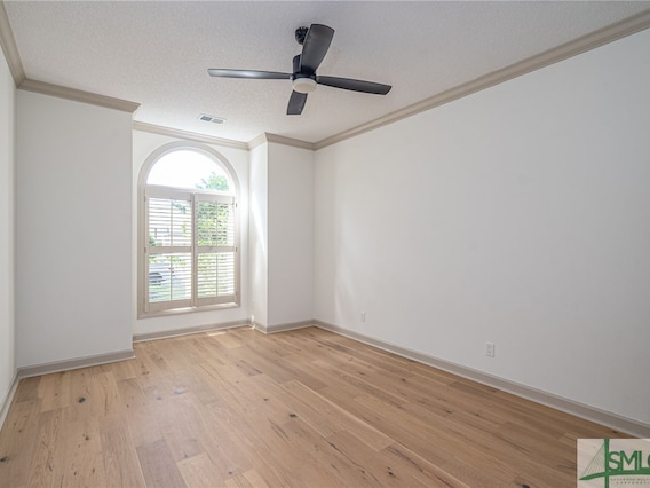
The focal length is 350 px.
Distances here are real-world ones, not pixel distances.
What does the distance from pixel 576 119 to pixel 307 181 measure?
11.2 ft

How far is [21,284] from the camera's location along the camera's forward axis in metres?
3.20

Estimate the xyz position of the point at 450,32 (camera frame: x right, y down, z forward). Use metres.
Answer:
(0.89, -1.50, 2.45)

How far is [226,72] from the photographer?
2.51 metres

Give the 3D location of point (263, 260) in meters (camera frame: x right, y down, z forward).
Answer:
(-0.86, 0.24, 4.91)

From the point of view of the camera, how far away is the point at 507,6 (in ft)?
7.11

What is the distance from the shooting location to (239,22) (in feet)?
7.73

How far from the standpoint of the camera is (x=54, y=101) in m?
3.36

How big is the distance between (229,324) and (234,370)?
1.76 m

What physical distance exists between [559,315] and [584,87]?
67.1 inches

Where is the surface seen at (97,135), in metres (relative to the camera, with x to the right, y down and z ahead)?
(-2.33, -1.11, 3.58)

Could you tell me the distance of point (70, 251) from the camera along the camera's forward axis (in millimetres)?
3442

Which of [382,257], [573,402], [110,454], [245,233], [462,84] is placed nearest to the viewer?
[110,454]

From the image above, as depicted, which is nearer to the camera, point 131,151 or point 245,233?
point 131,151

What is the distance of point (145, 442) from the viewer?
2.21m

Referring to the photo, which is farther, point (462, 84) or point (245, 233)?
point (245, 233)

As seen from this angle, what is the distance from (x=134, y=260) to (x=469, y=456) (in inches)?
162

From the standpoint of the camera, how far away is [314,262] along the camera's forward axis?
207 inches

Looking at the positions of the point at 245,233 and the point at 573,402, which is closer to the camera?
the point at 573,402

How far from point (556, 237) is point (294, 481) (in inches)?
98.0

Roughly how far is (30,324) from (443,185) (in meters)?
4.16

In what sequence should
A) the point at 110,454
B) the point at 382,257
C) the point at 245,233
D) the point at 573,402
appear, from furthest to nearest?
the point at 245,233 → the point at 382,257 → the point at 573,402 → the point at 110,454

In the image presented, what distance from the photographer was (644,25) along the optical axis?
2.24 m
